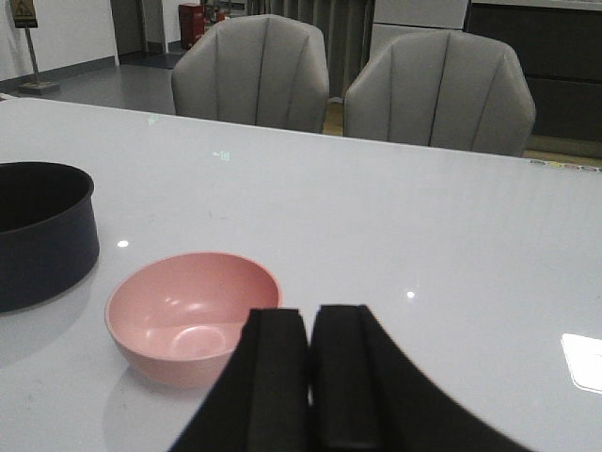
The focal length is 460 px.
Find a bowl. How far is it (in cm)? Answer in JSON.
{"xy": [176, 315], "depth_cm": 40.7}
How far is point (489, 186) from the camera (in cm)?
74.3
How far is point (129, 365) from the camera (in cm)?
38.0
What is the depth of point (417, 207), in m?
0.664
